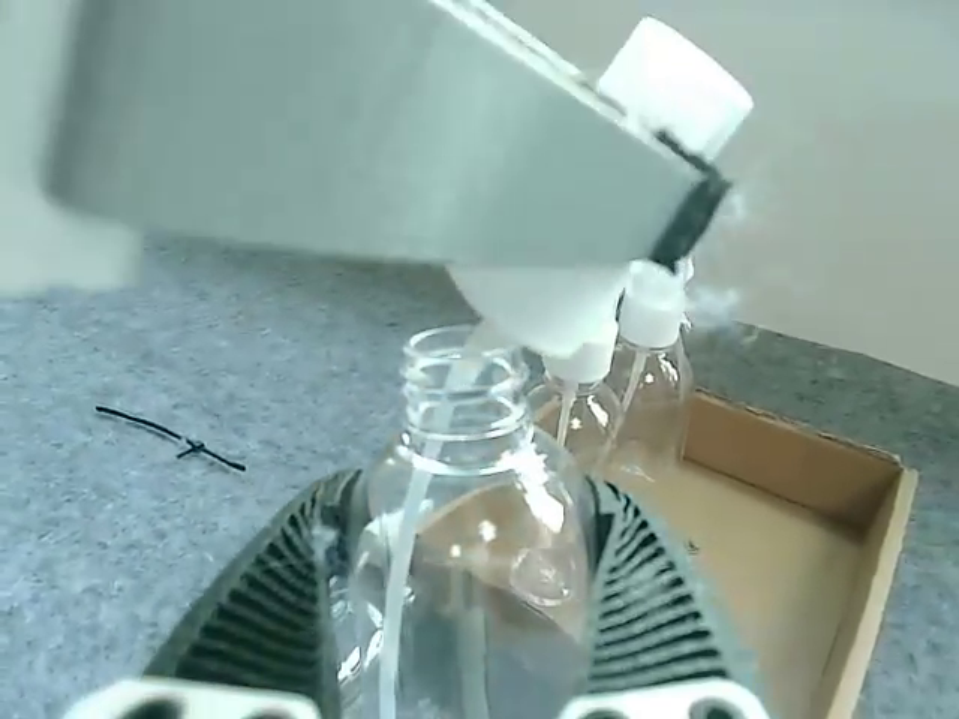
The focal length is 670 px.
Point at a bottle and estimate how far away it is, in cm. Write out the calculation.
Position in the image: (481, 635)
Edge pixels: (351, 521), (592, 525)
Apparent size = sqrt((592 - 351)^2 + (525 - 521)^2) = 241 px
Actual size ≈ 3.9 cm
Distance from the camera = focal length * actual size / apparent size = 670 * 3.9 / 241 = 10.8 cm
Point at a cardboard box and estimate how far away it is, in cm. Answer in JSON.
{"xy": [790, 513], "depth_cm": 31.3}
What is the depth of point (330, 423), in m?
0.37
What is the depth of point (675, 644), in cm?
8.5
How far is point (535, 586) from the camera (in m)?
0.10
